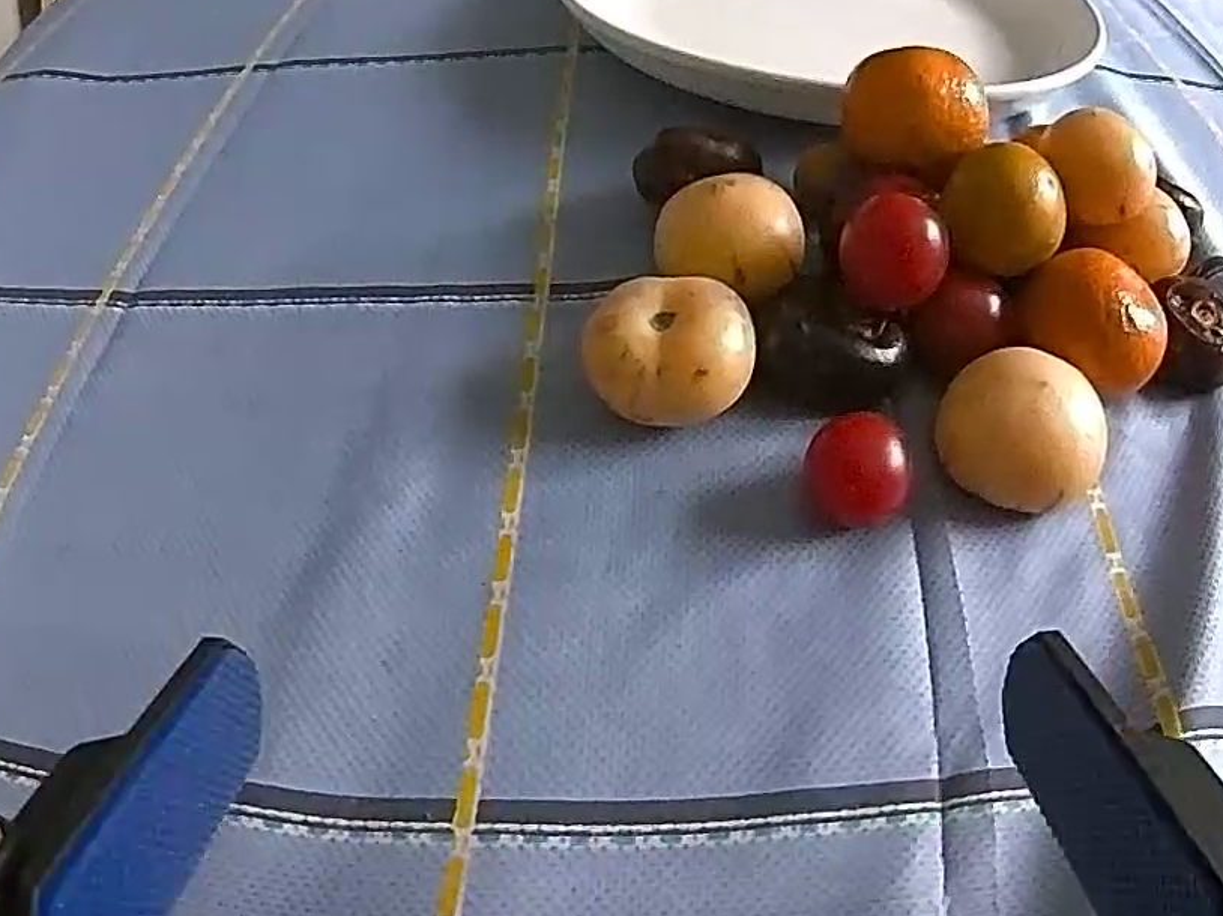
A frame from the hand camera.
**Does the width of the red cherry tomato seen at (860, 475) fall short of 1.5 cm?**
nope

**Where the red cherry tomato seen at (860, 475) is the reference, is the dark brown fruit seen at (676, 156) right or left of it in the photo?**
left

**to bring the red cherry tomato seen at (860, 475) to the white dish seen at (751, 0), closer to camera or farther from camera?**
farther

